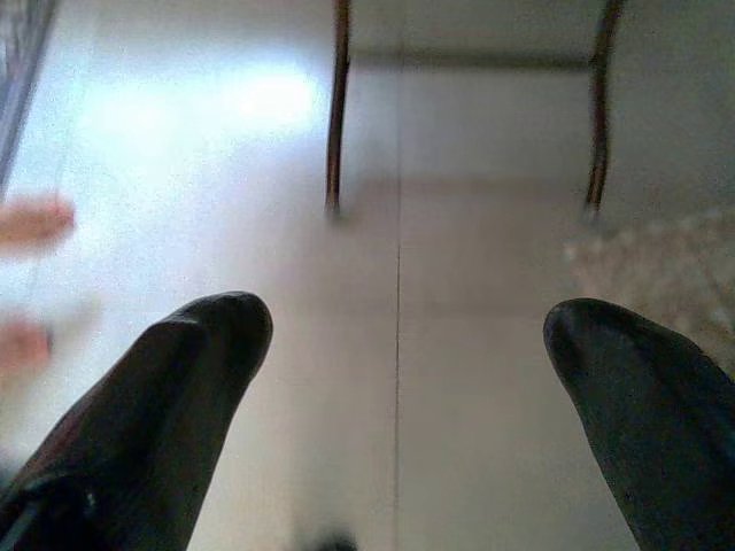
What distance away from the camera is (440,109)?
2.566 ft

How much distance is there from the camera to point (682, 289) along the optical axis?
0.674 m

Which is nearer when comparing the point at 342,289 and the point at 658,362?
the point at 658,362

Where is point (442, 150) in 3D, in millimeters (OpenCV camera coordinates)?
(127, -202, 761)

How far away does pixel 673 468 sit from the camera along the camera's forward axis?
0.215 feet

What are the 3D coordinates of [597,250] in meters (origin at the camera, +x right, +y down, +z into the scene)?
(0.352, -0.034, 0.696)

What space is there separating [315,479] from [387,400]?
0.141 m

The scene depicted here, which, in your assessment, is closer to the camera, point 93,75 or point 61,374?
point 61,374

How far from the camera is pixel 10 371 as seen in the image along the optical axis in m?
0.653

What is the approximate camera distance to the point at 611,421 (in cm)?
8.0

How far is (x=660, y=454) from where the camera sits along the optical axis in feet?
0.223

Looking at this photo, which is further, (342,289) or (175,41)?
(175,41)

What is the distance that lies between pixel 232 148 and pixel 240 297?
29.06 inches

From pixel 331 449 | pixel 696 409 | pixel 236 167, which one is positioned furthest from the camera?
pixel 236 167

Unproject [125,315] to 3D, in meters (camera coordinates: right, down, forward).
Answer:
(-0.359, 0.063, 0.688)

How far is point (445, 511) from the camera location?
0.601 m

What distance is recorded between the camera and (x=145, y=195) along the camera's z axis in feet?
2.466

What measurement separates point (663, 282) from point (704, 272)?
67mm

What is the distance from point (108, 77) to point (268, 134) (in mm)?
322

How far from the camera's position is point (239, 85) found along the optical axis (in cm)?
81.1

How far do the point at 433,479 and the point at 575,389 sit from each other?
577mm

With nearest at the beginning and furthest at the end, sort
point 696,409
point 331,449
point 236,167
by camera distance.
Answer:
point 696,409
point 331,449
point 236,167

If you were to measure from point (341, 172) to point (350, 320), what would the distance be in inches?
9.68
